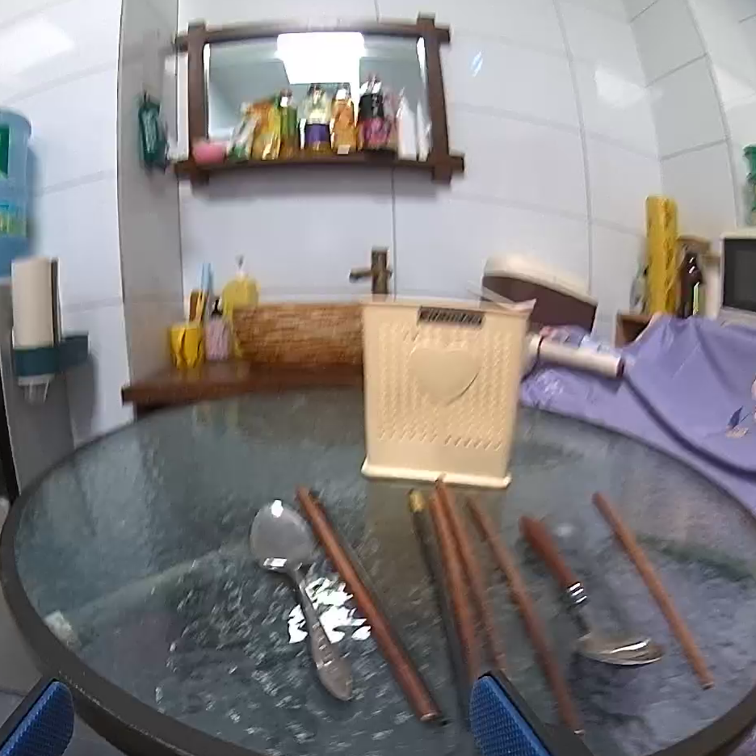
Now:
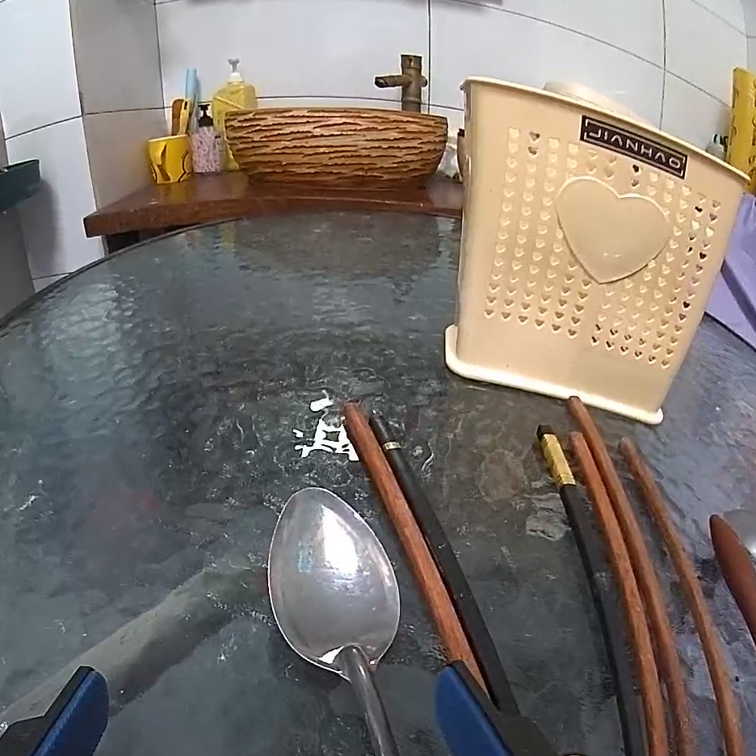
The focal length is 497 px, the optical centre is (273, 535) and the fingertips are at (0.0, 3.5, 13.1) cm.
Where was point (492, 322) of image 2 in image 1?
[383, 442]
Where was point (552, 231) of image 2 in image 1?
[409, 381]
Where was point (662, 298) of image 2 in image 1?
[483, 405]
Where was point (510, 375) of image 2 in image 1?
[398, 471]
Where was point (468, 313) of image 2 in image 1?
[369, 439]
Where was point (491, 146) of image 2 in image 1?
[369, 338]
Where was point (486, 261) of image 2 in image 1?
[373, 406]
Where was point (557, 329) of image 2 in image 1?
[422, 439]
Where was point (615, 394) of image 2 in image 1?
[466, 471]
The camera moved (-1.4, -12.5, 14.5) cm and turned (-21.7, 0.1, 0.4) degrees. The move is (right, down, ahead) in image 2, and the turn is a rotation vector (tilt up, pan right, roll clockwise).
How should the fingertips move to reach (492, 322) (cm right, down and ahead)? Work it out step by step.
In image 1: (383, 442)
Lens distortion: too large to triangulate
Estimated depth ≈ 21.1 cm
Right of the camera ≈ 10.8 cm
Down from the camera ≈ -10.5 cm
Offset = (right, down, depth) − fingertips = (10.8, -10.5, 21.1) − (0.0, 3.5, 13.1) = (10.8, -14.0, 8.0) cm
If I closed now, would that point be between the fingertips? no
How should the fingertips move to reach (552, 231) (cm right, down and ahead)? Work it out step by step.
In image 1: (409, 381)
Lens distortion: too large to triangulate
Estimated depth ≈ 16.3 cm
Right of the camera ≈ 12.4 cm
Down from the camera ≈ -13.5 cm
Offset = (right, down, depth) − fingertips = (12.4, -13.5, 16.3) − (0.0, 3.5, 13.1) = (12.4, -17.0, 3.2) cm
If I closed now, would that point be between the fingertips? no
